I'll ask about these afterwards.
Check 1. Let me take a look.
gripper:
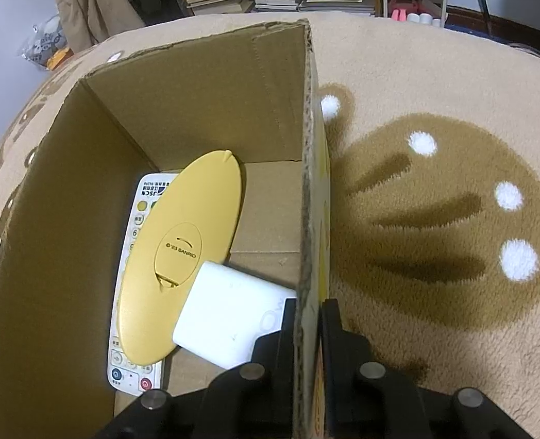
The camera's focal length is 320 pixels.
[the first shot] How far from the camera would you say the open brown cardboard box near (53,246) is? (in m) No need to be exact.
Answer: 0.15m
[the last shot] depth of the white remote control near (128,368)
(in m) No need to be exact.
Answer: 0.17m
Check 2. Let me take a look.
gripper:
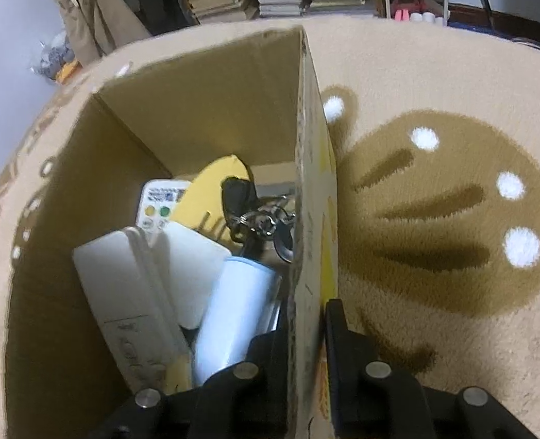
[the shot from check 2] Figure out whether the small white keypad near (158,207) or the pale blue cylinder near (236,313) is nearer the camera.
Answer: the pale blue cylinder
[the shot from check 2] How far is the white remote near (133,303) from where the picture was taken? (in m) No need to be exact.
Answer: 0.15m
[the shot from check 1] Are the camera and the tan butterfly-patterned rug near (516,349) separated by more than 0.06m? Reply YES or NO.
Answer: YES
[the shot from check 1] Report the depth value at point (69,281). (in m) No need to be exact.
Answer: 0.16m
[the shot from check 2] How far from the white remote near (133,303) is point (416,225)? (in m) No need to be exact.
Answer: 0.17m
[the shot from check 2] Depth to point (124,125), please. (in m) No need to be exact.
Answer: 0.20m
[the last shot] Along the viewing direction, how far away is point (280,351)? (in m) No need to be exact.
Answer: 0.09m
